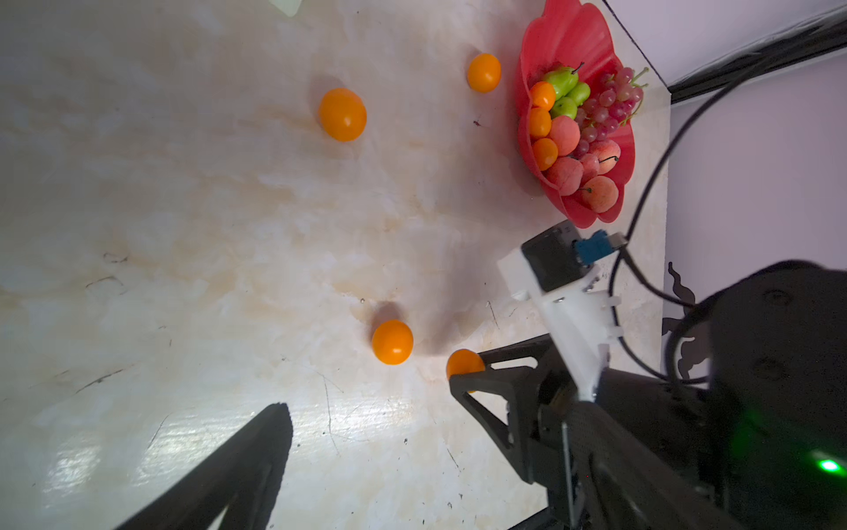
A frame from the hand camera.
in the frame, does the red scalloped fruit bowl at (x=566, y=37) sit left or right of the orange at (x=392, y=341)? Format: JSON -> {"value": "right"}
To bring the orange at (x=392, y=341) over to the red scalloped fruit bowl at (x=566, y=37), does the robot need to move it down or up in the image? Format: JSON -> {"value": "up"}
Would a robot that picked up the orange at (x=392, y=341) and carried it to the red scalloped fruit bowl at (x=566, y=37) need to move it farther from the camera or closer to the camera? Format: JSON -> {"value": "farther"}
